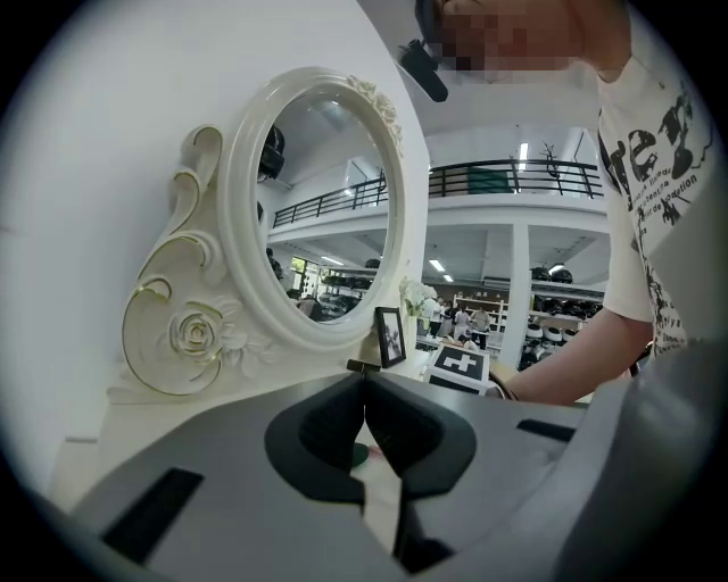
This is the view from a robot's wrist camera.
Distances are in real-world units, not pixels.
The direct distance between the spot at (x=445, y=289) and the spot at (x=394, y=231) works out to 17.4 ft.
Between the spot at (x=506, y=222) and the spot at (x=394, y=231), the lens is nearest to the spot at (x=394, y=231).
Looking at the spot at (x=478, y=233) and the spot at (x=445, y=289), the camera sits closer to the spot at (x=478, y=233).
Looking at the spot at (x=443, y=365) and the spot at (x=510, y=350), what sits nearer the lens is the spot at (x=443, y=365).
The spot at (x=212, y=274) has a depth from the camera of 0.5 ft.
Going straight from the spot at (x=478, y=233) to the spot at (x=510, y=350) covers 6.6 ft.
A string stretched from the spot at (x=506, y=222) to the spot at (x=212, y=274) would measure 10.2 ft.
